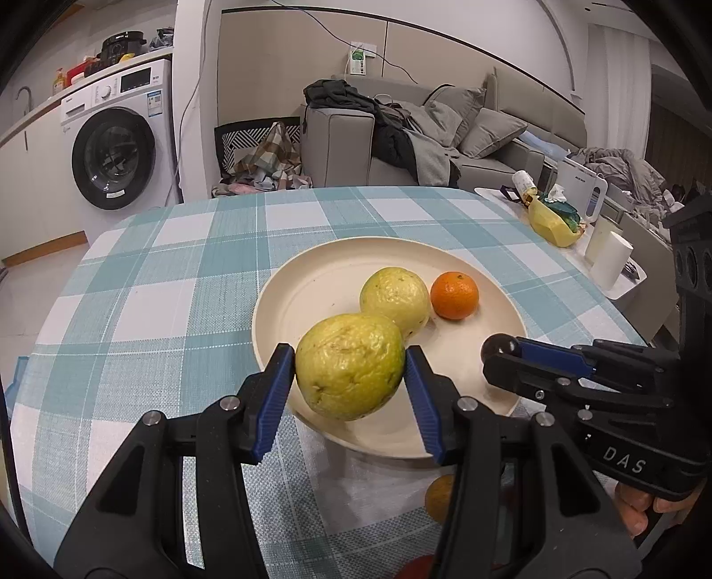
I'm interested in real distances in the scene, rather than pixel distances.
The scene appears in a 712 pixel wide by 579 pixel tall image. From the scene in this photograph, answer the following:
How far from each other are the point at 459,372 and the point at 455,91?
1.54 metres

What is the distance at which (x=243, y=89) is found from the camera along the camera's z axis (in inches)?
48.21

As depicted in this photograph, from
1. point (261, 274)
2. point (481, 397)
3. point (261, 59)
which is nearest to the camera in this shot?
point (481, 397)

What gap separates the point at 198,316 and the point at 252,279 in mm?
62

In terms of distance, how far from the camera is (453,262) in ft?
0.79

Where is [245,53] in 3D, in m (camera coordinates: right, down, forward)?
(-0.584, -1.277, 1.080)

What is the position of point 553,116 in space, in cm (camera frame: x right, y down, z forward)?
(193.7, -151.9, 169.1)

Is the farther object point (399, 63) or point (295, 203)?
point (399, 63)

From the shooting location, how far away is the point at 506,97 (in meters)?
1.50

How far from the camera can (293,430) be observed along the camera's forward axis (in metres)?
0.14

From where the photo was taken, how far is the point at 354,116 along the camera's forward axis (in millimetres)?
876

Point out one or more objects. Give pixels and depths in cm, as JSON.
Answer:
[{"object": "green guava", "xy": [349, 366], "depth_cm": 9.8}]

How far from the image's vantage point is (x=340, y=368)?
9.8cm

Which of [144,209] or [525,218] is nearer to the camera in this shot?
[525,218]

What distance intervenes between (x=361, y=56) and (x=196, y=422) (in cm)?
181.3

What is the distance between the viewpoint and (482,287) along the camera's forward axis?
0.724 feet

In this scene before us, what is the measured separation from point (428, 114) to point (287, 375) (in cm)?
146.1

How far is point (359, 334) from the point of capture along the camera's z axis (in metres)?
0.11
